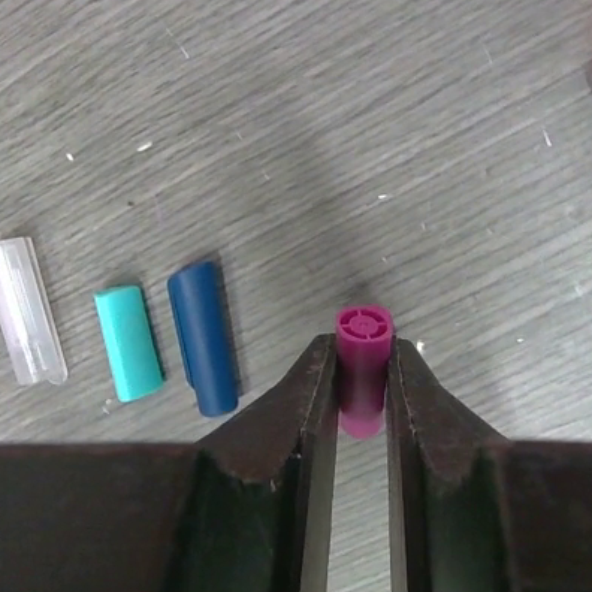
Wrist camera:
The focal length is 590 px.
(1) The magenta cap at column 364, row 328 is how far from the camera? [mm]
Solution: 124 mm
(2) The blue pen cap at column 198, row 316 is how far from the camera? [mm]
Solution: 153 mm
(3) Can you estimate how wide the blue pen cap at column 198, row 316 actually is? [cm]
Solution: 1.2 cm
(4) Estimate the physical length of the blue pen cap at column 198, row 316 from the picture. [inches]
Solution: 1.6 in
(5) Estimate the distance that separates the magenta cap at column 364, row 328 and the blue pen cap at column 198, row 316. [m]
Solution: 0.052 m
